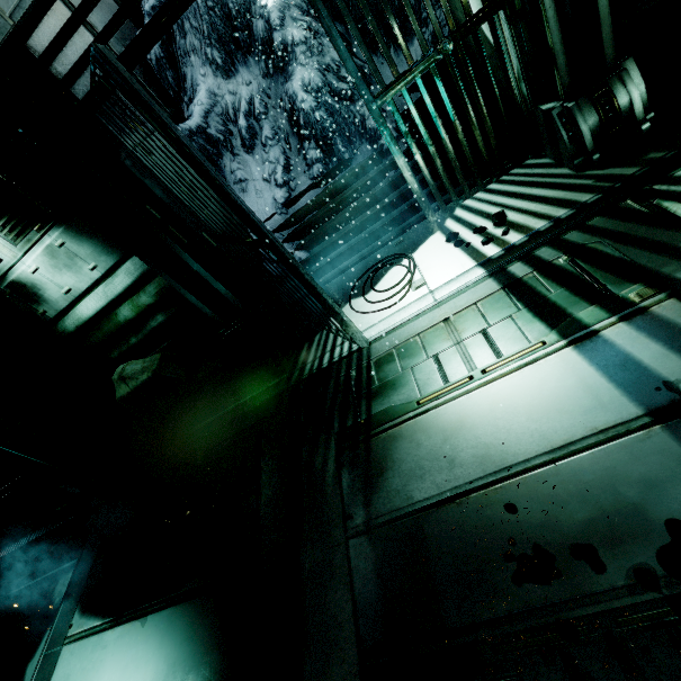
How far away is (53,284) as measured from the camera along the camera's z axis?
4273 mm

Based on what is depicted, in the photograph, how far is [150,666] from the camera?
298cm

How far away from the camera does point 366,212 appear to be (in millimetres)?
4868

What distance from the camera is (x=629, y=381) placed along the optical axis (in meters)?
2.21

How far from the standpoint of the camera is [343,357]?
390 centimetres

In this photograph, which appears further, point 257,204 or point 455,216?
point 257,204

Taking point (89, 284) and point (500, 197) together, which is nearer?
point (500, 197)

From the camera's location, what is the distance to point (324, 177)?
16.3 ft

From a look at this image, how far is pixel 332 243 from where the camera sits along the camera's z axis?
16.3 ft

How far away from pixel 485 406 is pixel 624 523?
98 centimetres

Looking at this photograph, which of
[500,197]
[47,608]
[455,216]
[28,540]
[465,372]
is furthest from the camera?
[28,540]

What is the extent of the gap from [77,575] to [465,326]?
17.6 feet

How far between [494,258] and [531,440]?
185cm

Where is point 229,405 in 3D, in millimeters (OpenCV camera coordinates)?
(-1449, 839, 4655)

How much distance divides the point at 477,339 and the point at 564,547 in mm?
1566

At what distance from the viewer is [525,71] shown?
3422mm

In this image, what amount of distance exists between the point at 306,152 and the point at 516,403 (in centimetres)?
412

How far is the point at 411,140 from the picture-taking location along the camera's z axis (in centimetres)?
375

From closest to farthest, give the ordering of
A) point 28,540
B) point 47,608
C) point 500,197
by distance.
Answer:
point 500,197, point 47,608, point 28,540

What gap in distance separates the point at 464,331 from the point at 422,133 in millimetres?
2150

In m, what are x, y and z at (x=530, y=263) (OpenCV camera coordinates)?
(1.67, -0.68, 3.18)

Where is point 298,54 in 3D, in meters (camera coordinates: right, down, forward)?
(-0.50, -3.38, 4.21)

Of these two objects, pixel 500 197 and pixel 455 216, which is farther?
pixel 455 216
